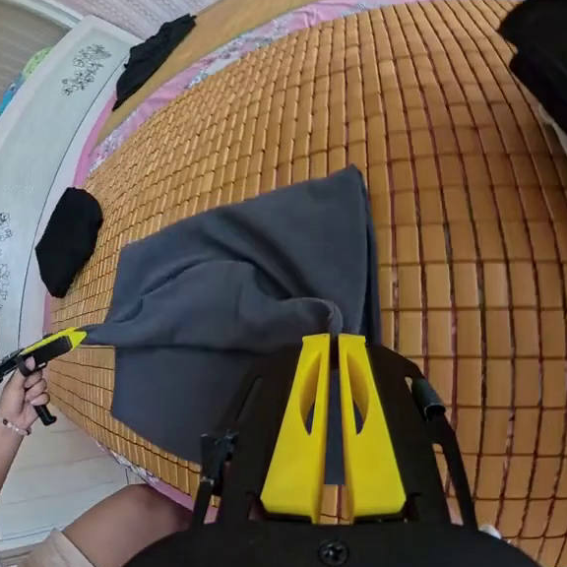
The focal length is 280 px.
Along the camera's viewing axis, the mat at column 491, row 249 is 18 centimetres out.
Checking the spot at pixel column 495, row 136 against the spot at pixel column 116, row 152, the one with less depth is the spot at pixel column 495, row 136.
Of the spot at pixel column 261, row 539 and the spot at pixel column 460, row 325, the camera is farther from the spot at pixel column 460, row 325.
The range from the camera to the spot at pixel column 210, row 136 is 44 centimetres.
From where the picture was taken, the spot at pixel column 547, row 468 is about 11 centimetres away.
